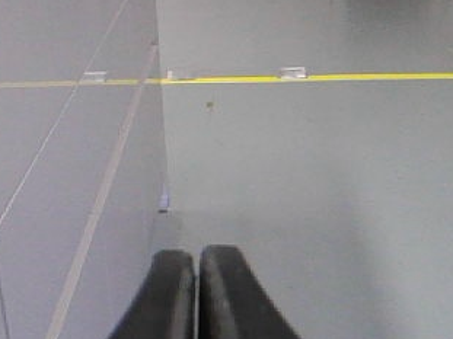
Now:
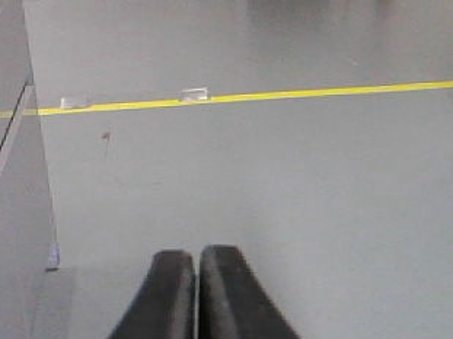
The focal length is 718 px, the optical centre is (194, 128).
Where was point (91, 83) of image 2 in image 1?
[196, 59]
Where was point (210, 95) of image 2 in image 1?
[308, 74]
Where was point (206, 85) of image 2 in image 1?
[304, 64]
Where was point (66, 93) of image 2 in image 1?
[173, 67]
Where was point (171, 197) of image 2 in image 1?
[268, 160]
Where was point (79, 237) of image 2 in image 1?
[185, 188]
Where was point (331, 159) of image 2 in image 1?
[422, 136]
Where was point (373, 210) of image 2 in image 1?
out of view
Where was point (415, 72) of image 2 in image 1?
out of view
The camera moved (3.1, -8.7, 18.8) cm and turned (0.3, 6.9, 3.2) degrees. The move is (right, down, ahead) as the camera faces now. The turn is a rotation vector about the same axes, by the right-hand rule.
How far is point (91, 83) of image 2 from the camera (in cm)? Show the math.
In image 1: (196, 59)
Lens distortion: small
Corrected for the turn = (196, 59) rotated by (-0.3, -6.9, -3.2) degrees = (105, 65)
Parallax in y = 65 − 83 = -18 px
Pixels from centre = 65 − 128 = -63 px
Depth = (focal length × move down − pixels from centre × move ahead) ÷ parallax = (718 × (-8.7) − (-63) × 18.8) ÷ (-18) = (-6246.6 − (-1184.4)) ÷ (-18) = -5062.2 ÷ (-18) = 281.2 cm
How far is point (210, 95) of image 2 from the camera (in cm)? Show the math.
In image 1: (308, 74)
Lens distortion: small
Corrected for the turn = (308, 74) rotated by (-0.3, -6.9, -3.2) degrees = (218, 75)
Parallax in y = 75 − 95 = -20 px
Pixels from centre = 75 − 128 = -53 px
Depth = (focal length × move down − pixels from centre × move ahead) ÷ parallax = (718 × (-8.7) − (-53) × 18.8) ÷ (-20) = (-6246.6 − (-996.4)) ÷ (-20) = -5250.2 ÷ (-20) = 262.5 cm
